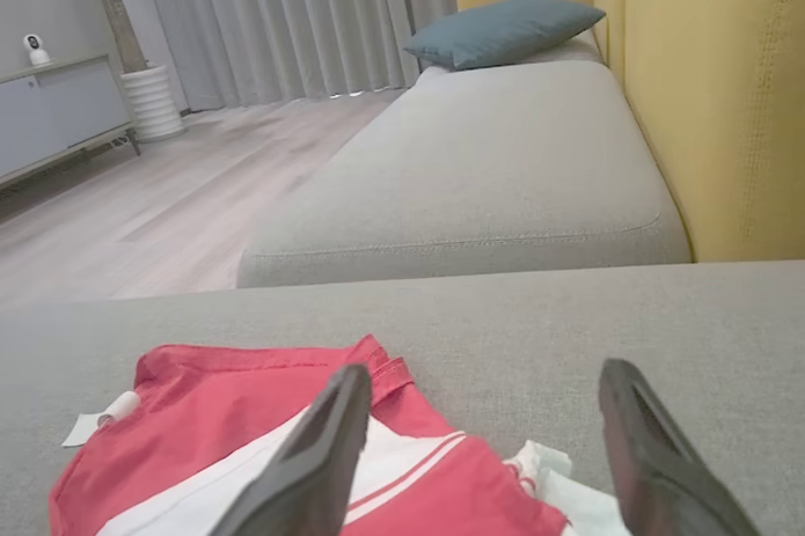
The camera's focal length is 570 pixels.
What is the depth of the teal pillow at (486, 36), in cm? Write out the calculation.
Physical span ≈ 56.0 cm
Opposite edges: (414, 55), (596, 8)
Apparent span = √((596 − 414)² + (55 − 8)²) = 188 px
Depth = focal length × physical span ÷ apparent span = 570 × 56.0 ÷ 188 = 169.8 cm
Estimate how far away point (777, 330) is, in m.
0.356
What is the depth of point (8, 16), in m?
2.588
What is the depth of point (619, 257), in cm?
63.5
